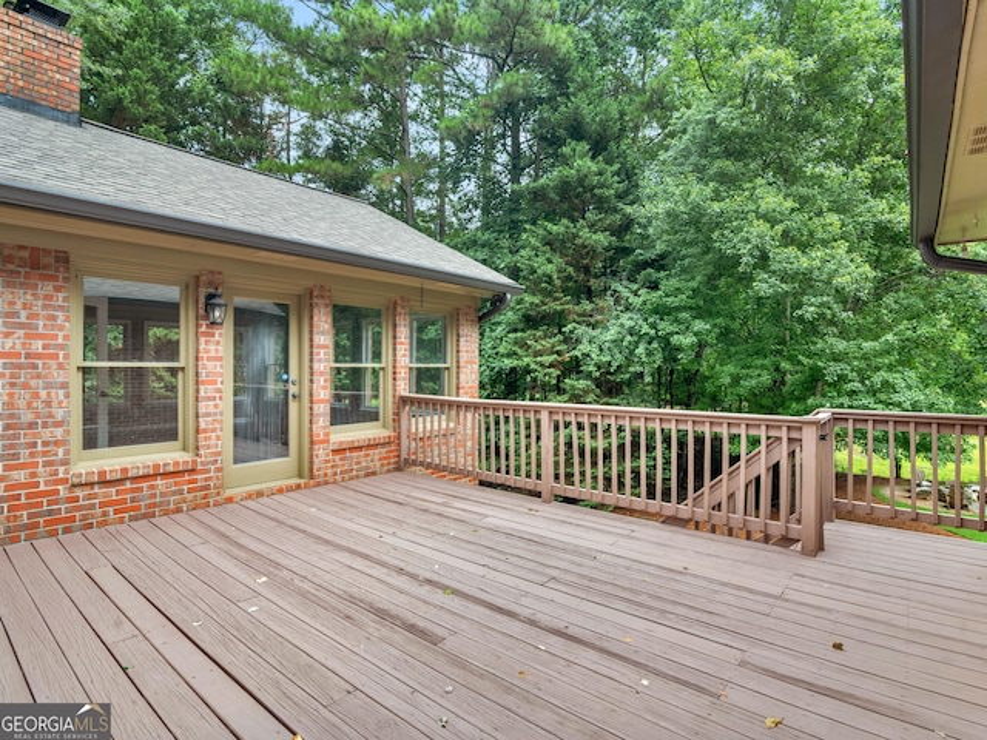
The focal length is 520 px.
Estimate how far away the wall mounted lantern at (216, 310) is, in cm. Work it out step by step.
Endpoints: (215, 291), (215, 325)
Actual span ≈ 28.7 cm
Apparent span = 325 - 291 = 34 px
Depth = focal length · actual span / apparent span = 520 · 28.7 / 34 = 438.9 cm
